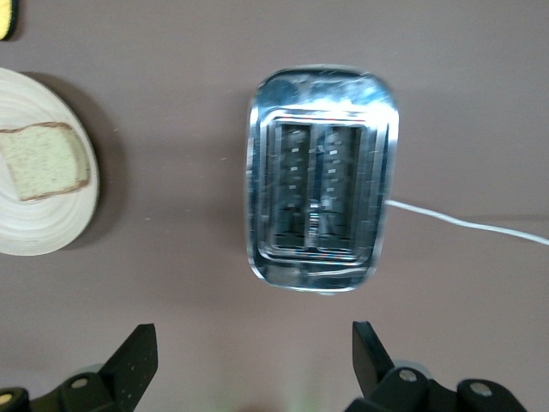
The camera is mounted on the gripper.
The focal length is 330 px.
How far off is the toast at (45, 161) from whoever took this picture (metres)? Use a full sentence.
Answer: The distance from the camera to the toast at (45, 161) is 0.518m.
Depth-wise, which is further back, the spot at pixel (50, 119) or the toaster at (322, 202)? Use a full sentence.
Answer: Between the toaster at (322, 202) and the spot at pixel (50, 119), the one that lies farther from the camera is the spot at pixel (50, 119).
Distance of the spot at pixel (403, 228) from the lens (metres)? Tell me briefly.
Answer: The scene depth at the spot at pixel (403, 228) is 0.550m.
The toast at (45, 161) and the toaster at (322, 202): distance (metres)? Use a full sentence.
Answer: The straight-line distance between the toast at (45, 161) and the toaster at (322, 202) is 0.446m.
